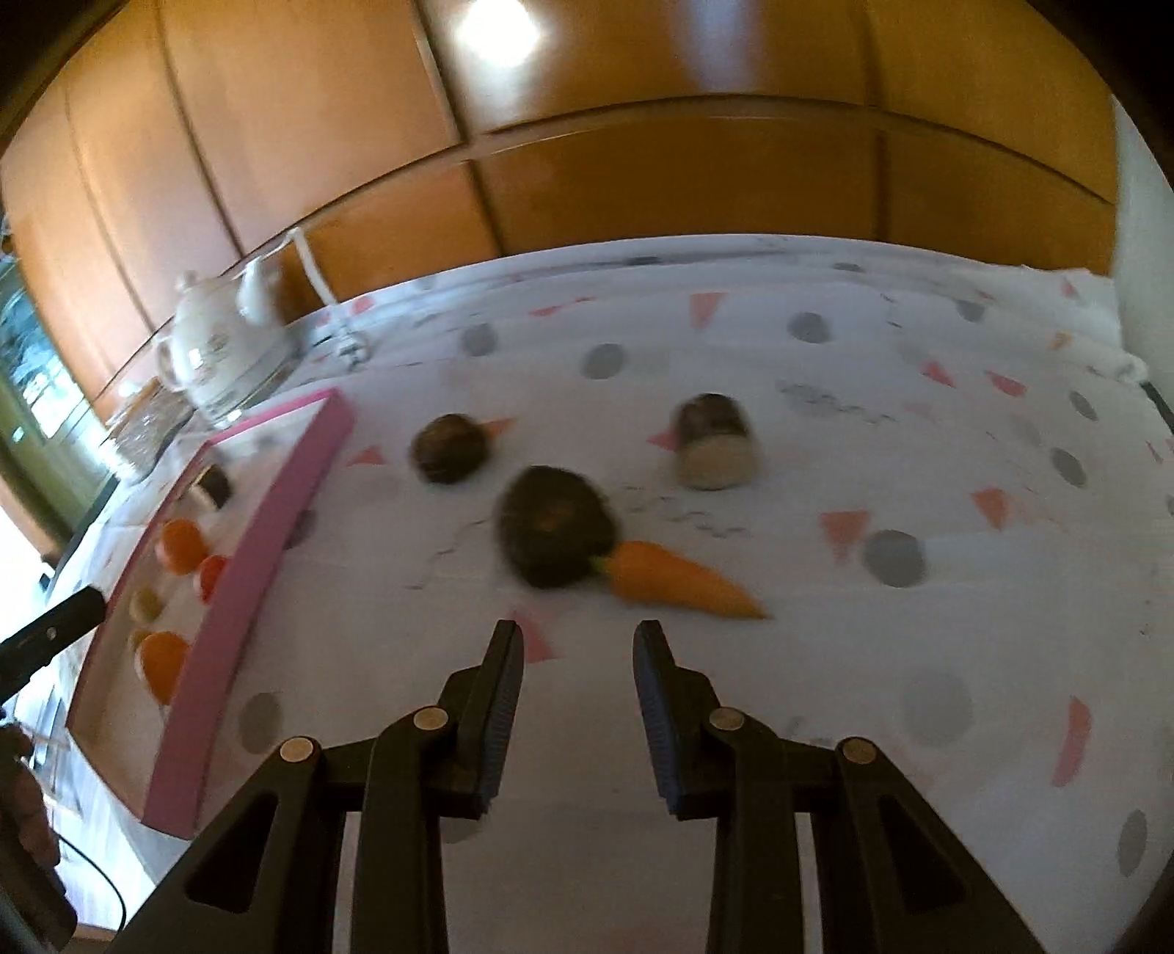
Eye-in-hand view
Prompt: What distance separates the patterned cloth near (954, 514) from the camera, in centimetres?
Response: 14.8 cm

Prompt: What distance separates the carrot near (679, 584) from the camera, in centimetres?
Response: 15.1 cm

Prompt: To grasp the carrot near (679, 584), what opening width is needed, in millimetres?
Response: 17 mm

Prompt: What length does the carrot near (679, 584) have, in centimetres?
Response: 5.3 cm

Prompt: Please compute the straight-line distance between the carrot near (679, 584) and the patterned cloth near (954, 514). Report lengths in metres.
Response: 0.134 m

